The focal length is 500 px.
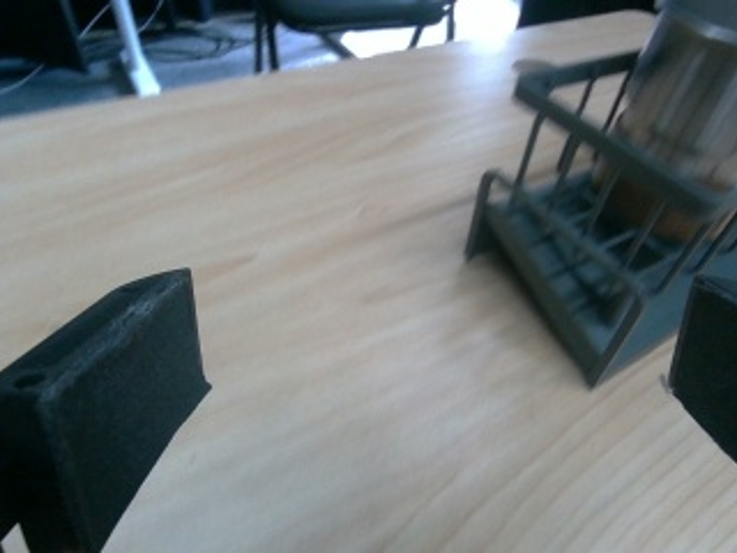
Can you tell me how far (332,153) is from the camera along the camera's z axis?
1.109ft

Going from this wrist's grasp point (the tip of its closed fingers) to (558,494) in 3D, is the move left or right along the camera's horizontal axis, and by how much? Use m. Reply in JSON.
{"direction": "right", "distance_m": 0.058}

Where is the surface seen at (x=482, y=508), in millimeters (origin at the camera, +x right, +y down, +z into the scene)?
(42, 85, 182)

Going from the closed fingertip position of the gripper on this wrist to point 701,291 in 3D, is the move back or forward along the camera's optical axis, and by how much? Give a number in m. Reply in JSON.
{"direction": "back", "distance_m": 0.030}

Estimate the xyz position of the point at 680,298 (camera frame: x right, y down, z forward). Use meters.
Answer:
(0.152, 0.011, 0.236)

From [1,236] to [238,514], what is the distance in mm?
202

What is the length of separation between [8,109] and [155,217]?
1.602 m

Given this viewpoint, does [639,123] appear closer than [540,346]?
Yes

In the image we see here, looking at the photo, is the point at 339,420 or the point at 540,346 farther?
the point at 540,346

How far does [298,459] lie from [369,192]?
0.172 meters

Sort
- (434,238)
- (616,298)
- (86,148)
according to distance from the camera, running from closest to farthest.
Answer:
(616,298) < (434,238) < (86,148)

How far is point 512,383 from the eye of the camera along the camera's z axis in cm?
21.9

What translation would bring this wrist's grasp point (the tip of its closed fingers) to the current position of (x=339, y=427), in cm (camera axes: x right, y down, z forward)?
(-2.6, 5.3, 8.9)

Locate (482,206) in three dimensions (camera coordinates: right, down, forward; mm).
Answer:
(55, -34, 241)

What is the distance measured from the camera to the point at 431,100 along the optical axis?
1.312 feet

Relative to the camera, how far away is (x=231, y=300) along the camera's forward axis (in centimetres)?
24.5

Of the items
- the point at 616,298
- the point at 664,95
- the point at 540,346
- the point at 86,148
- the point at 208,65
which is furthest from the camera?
the point at 208,65

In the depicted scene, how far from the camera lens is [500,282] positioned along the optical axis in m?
0.262

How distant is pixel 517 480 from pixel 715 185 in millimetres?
143

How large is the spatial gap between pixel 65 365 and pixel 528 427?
0.184 metres

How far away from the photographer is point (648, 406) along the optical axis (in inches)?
8.40

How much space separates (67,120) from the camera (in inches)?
13.74

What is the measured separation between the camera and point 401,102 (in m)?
0.393

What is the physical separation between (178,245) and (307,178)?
91mm

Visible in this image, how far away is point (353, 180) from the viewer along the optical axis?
1.041ft

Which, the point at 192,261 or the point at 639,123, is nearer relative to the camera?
the point at 639,123

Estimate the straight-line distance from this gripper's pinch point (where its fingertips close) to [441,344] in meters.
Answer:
0.123
